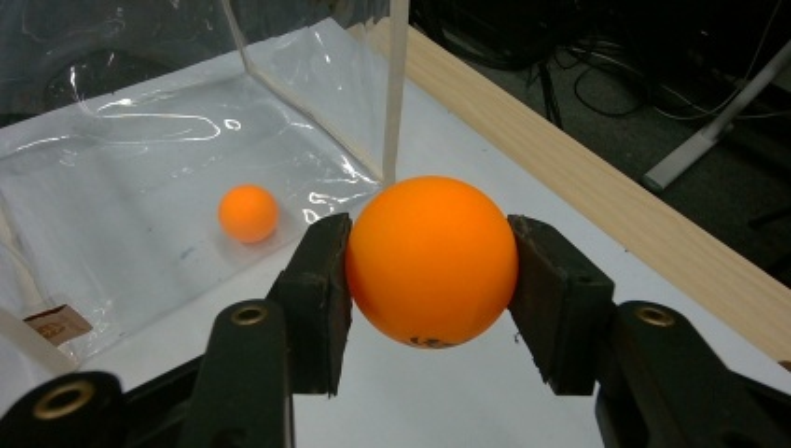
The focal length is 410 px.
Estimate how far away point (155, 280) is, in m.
0.27
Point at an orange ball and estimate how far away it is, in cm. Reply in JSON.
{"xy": [249, 204], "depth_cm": 27.0}
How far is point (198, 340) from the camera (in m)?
0.25
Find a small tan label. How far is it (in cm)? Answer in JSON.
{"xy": [58, 323], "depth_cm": 20.6}
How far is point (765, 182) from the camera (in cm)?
128.5
